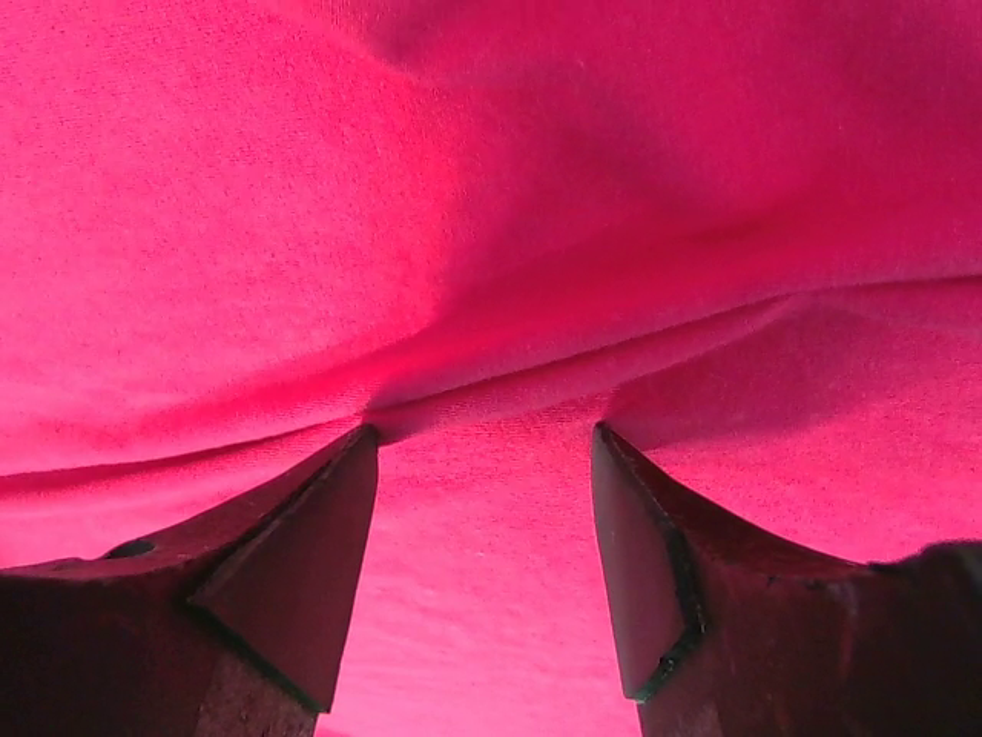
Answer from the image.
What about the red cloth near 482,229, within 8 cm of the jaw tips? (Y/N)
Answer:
Y
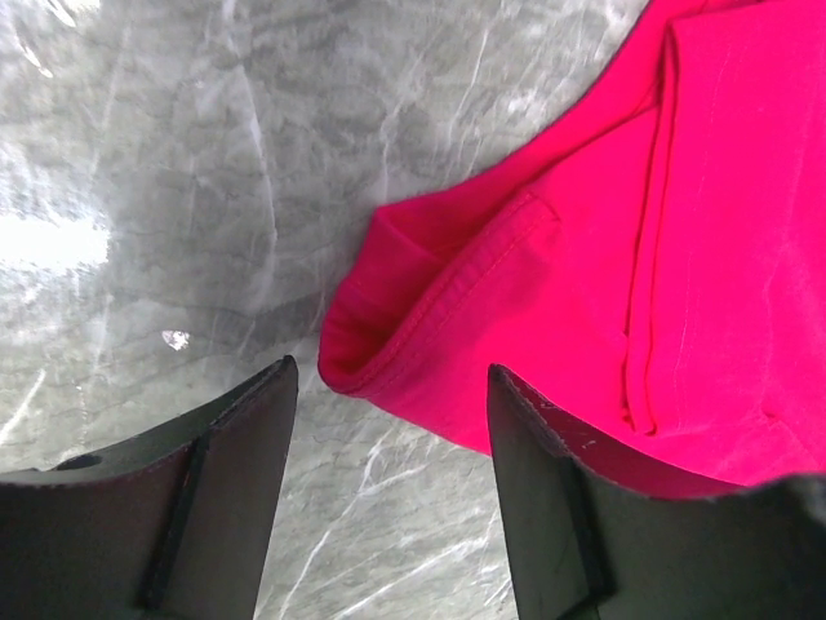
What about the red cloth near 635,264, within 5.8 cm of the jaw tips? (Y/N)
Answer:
N
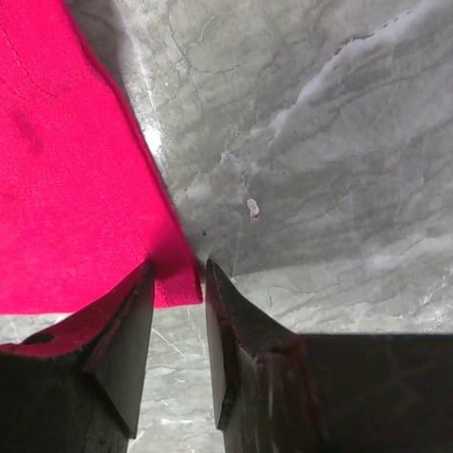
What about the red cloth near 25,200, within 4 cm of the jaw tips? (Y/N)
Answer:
N
